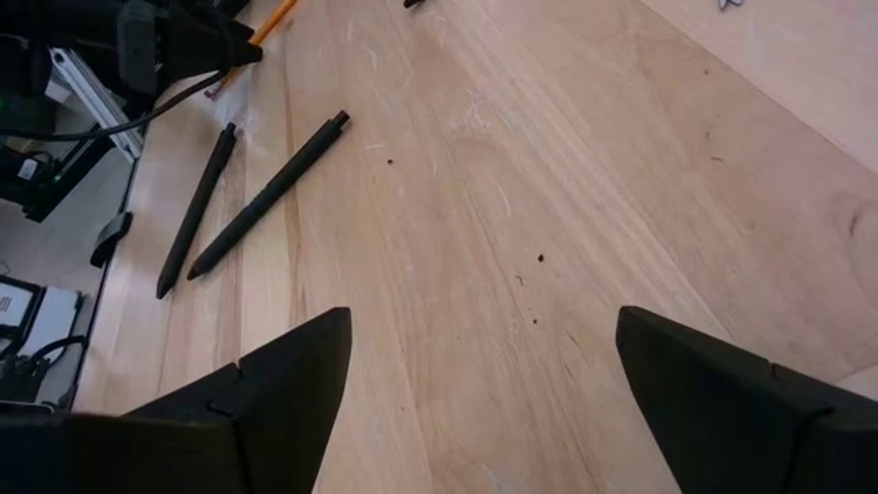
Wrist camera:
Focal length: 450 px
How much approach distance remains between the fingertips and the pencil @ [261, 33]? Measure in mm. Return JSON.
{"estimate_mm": 353}
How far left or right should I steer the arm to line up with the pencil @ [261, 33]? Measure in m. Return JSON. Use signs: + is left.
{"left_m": 0.176}
